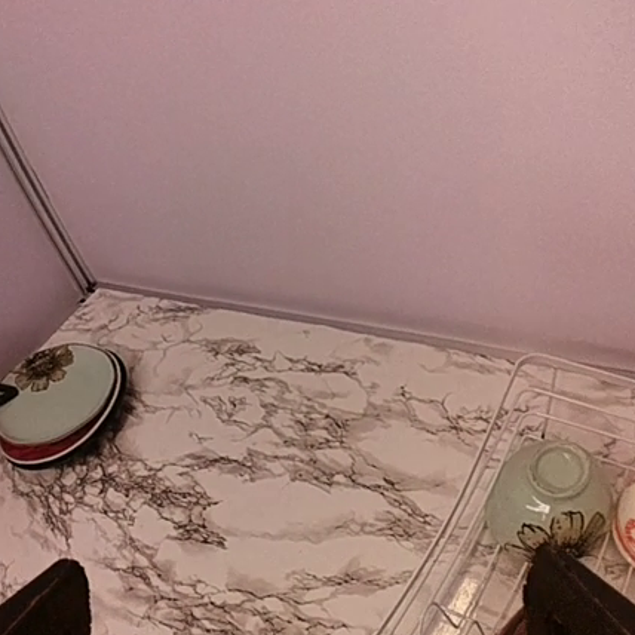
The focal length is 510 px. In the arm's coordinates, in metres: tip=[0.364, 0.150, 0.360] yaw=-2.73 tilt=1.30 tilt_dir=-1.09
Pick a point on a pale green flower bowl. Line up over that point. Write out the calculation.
Pale green flower bowl: pixel (551, 496)
Going straight down, the gripper lands: below the image
Offset right in the image ≈ 0.133 m
Offset up in the image ≈ 0.139 m
Image right, in the arm's axes = (cos(yaw), sin(yaw)) = (cos(-2.73), sin(-2.73)) = (-0.916, -0.400)
Image up, in the arm's axes = (-sin(yaw), cos(yaw)) = (0.400, -0.916)
Move = offset right * image right + offset up * image up = 0.133 * (-0.916, -0.400) + 0.139 * (0.400, -0.916) = (-0.066, -0.181) m
New position = tip + move = (0.364, 0.150) + (-0.066, -0.181) = (0.298, -0.031) m
Length of the move = sqrt((-0.066)^2 + (-0.181)^2) = 0.193 m
Lined up before the move (within 0.02 m)? 0.193 >= 0.02, so no
